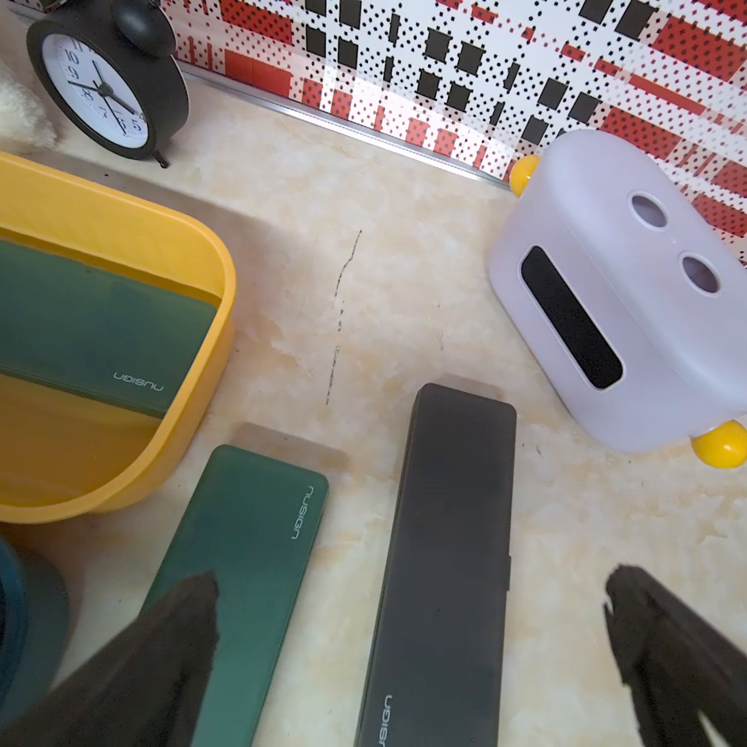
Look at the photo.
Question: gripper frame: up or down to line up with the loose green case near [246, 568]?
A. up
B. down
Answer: B

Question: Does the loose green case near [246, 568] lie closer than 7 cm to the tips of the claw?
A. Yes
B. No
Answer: B

